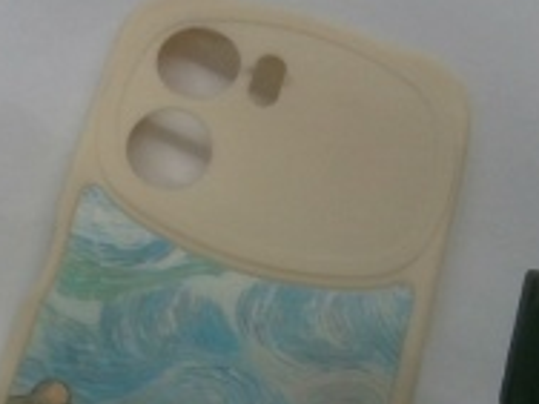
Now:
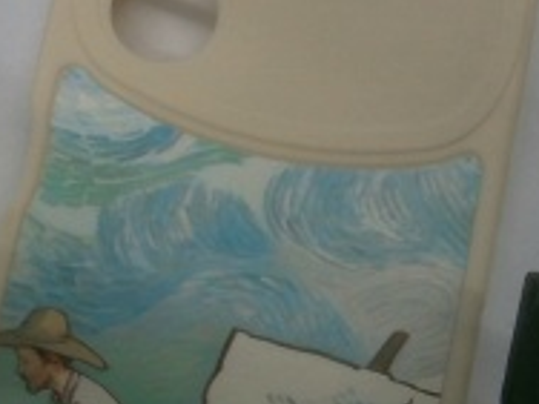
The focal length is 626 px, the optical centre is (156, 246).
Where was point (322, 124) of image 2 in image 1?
[287, 250]
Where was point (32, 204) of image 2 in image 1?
[49, 294]
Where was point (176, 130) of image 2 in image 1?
[170, 244]
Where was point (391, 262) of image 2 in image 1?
[335, 366]
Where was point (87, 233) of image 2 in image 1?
[91, 322]
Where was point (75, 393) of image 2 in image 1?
out of view
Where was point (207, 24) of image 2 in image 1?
[203, 159]
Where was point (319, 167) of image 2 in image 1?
[282, 284]
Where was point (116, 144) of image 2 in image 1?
[121, 252]
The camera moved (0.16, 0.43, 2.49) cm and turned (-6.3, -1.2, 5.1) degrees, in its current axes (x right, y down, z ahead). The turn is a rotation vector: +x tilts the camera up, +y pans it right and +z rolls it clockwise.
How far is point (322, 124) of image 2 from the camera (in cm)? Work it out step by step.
Match in image 1: (287, 250)
Lens distortion: small
Corrected for the turn = (287, 250) rotated by (6.3, 1.2, -5.1) degrees = (298, 168)
Parallax in y = 168 - 124 = 44 px
Pixels from centre = 168 - 246 = -78 px
Depth = (focal length * move down - pixels from centre * move ahead) / parallax = (626 * 0.43 - (-78) * 2.49) / 44 = (269.18 - (-194.22)) / 44 = 463.4 / 44 = 10.5 cm
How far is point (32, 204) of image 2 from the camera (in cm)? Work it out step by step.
Match in image 1: (49, 294)
Lens distortion: small
Corrected for the turn = (49, 294) rotated by (6.3, 1.2, -5.1) degrees = (64, 234)
Parallax in x = 64 - 32 = 32 px
Pixels from centre = 64 - 156 = -92 px
Depth = (focal length * move right - pixels from centre * move ahead) / parallax = (626 * 0.16 - (-92) * 2.49) / 32 = (100.16 - (-229.08)) / 32 = 329.24 / 32 = 10.3 cm
